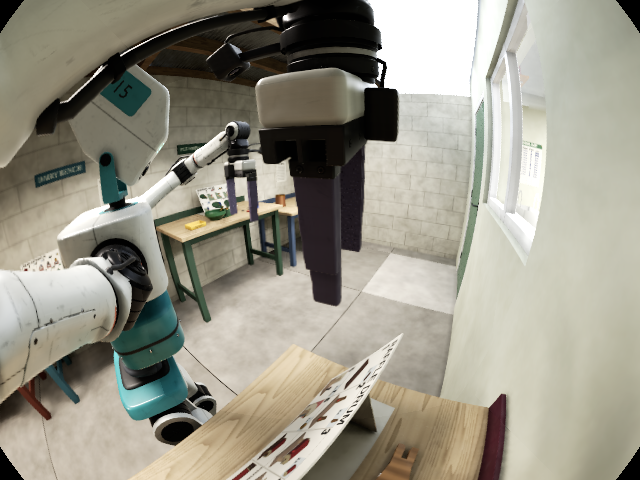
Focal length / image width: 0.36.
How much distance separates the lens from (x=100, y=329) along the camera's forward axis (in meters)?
0.141

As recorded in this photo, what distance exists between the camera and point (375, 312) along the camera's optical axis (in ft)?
6.668

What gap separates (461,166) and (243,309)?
10.395 ft

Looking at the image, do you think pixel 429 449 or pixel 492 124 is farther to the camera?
pixel 492 124

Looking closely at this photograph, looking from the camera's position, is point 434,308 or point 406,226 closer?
point 434,308

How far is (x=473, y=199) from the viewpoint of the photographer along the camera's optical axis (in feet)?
6.912

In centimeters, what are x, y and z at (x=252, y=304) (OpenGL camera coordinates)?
(-67.2, -64.2, -215.9)

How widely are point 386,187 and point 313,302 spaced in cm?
204.5

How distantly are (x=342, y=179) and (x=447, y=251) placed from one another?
11.141 feet

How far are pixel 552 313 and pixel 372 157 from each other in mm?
3265

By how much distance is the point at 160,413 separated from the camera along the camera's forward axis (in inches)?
14.32

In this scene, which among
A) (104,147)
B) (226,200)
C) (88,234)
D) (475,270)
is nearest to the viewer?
(88,234)

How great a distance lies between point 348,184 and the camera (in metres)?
0.216

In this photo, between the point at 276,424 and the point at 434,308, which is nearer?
the point at 276,424

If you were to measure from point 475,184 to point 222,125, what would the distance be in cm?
287.8

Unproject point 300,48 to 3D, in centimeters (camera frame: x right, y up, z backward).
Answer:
(-1.2, 11.5, -10.4)

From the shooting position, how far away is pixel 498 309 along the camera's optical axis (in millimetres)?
667

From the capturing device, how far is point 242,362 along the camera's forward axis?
146.6 cm

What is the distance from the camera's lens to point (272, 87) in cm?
9.1

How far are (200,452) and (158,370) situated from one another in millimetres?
245

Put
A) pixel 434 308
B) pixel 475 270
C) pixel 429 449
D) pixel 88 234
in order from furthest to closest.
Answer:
pixel 434 308 → pixel 475 270 → pixel 429 449 → pixel 88 234

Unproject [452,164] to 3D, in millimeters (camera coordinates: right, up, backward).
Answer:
(1795, 1023, -2641)

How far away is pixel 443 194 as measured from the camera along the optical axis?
9.324ft
